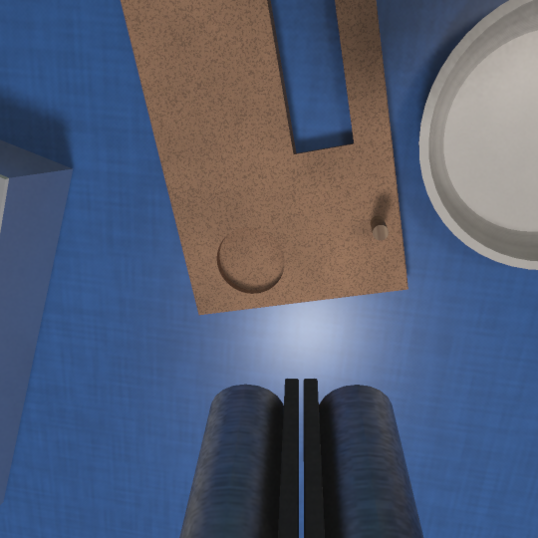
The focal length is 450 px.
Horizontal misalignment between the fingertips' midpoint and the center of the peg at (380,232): 2.2 centimetres
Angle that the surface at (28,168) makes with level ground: 90°
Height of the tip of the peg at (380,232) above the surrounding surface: 2.0 centimetres
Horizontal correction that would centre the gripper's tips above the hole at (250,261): 3.8 centimetres
